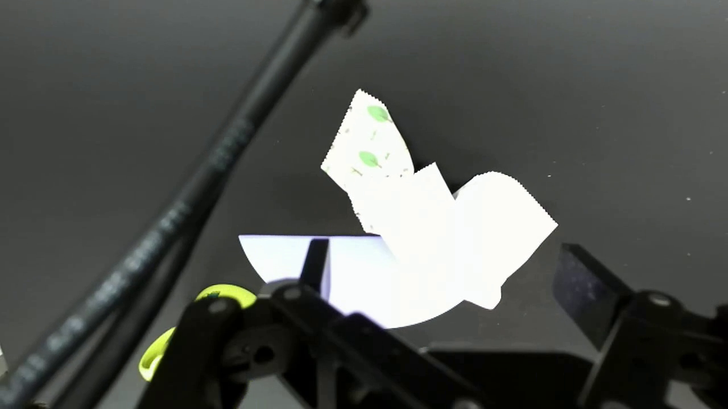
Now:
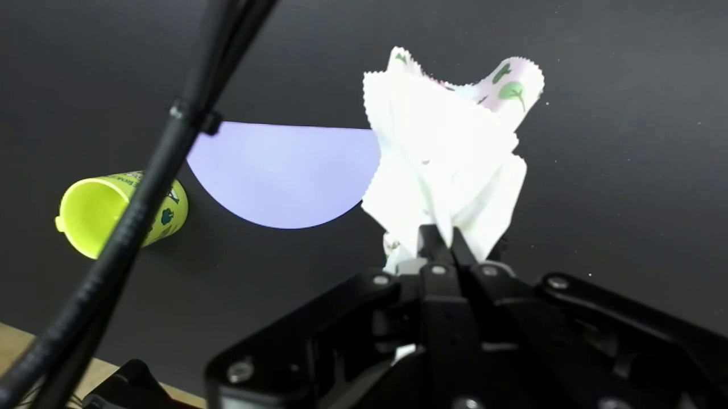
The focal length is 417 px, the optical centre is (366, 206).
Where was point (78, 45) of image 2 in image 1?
[103, 167]
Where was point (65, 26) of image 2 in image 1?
[80, 148]
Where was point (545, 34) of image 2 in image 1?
[699, 126]
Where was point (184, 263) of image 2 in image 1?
hidden
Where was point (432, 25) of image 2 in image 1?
[554, 123]
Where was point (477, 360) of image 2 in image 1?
on the gripper
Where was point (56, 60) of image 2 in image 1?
[79, 185]
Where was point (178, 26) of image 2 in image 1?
[226, 140]
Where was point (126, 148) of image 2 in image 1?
[187, 266]
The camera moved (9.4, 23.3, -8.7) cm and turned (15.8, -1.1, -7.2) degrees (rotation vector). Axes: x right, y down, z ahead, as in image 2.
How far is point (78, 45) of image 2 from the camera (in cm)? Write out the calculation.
Same point in image 1: (103, 167)
Lens distortion: small
Corrected for the turn = (103, 167) rotated by (-15.8, 1.1, 7.2) degrees = (113, 250)
Disparity in y = 250 - 45 = 205 px
Pixels from centre = 250 - 206 = 44 px
Depth = (focal length × move down - pixels from centre × move ahead) / disparity = (417 × 23.3 - 44 × (-8.7)) / 205 = (9716.1 - (-382.8)) / 205 = 10098.9 / 205 = 49.3 cm
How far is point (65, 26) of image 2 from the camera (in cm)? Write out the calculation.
Same point in image 1: (80, 148)
Lens distortion: small
Corrected for the turn = (80, 148) rotated by (-15.8, 1.1, 7.2) degrees = (97, 229)
Disparity in y = 229 - 26 = 203 px
Pixels from centre = 229 - 206 = 23 px
Depth = (focal length × move down - pixels from centre × move ahead) / disparity = (417 × 23.3 - 23 × (-8.7)) / 203 = (9716.1 - (-200.1)) / 203 = 9916.2 / 203 = 48.8 cm
